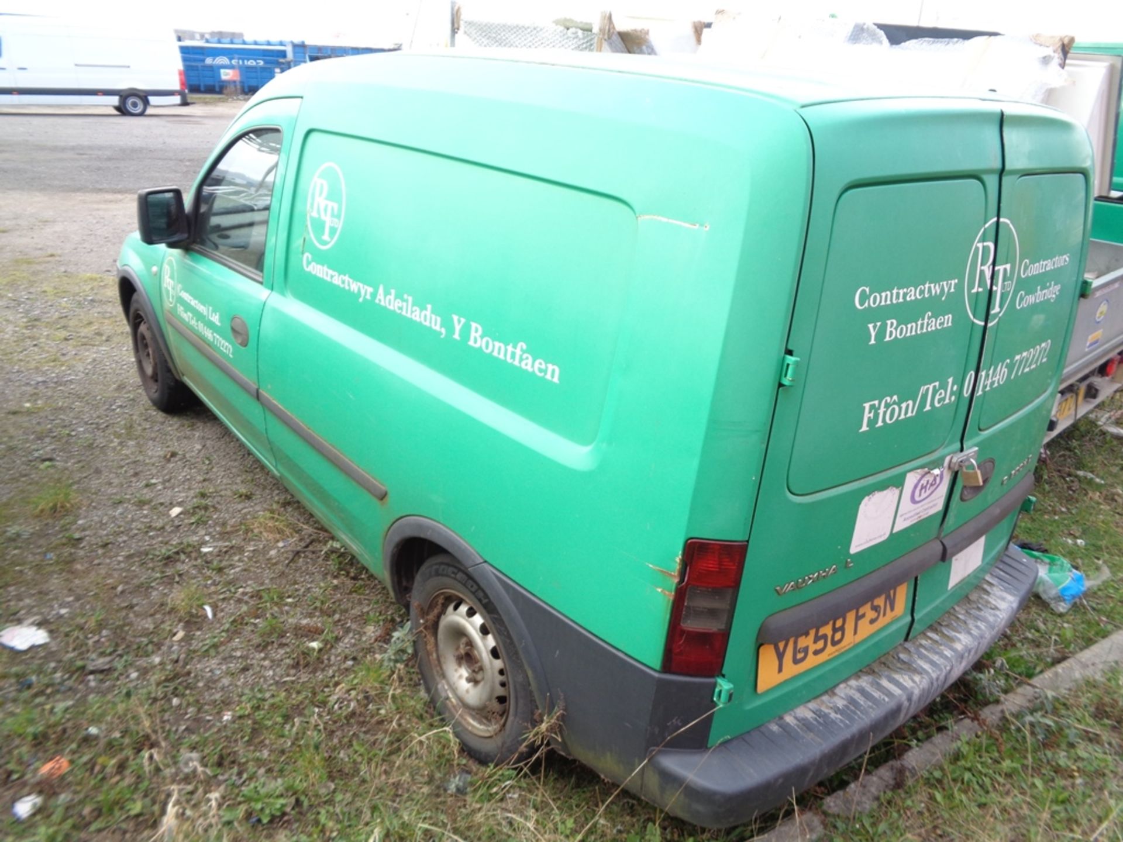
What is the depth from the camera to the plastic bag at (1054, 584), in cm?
353.3
